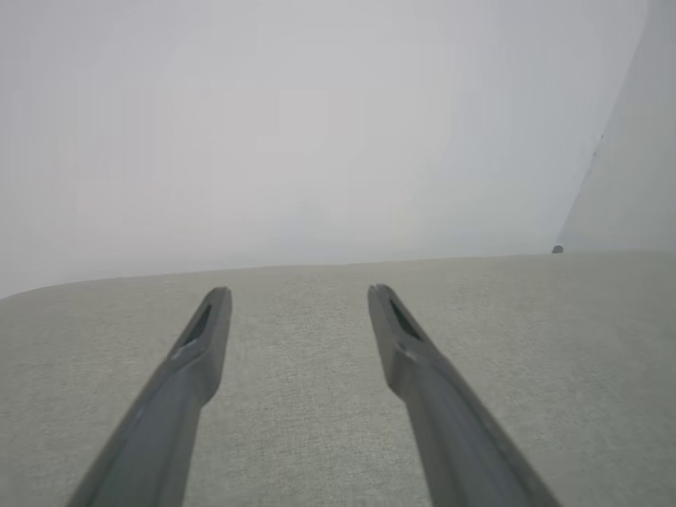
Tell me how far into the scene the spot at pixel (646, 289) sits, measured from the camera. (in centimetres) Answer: 44.4 cm.
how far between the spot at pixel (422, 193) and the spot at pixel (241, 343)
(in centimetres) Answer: 46.1 cm.
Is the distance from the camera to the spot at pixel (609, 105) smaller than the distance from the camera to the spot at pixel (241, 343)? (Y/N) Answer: N.
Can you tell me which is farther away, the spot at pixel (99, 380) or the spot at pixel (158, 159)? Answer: The spot at pixel (158, 159).
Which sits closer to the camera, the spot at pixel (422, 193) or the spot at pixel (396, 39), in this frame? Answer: The spot at pixel (396, 39).
